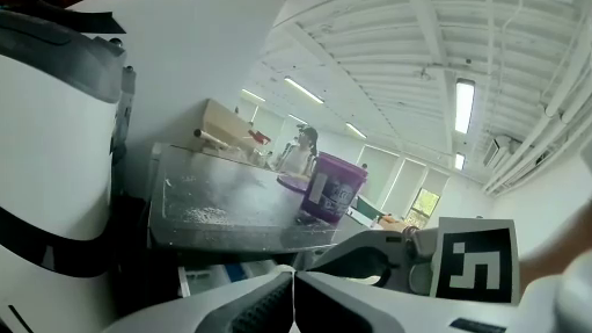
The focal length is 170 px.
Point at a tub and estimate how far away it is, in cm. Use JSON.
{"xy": [331, 186], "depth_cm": 45.4}
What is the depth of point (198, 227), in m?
0.215
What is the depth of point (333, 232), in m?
0.401
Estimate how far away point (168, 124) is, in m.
1.196
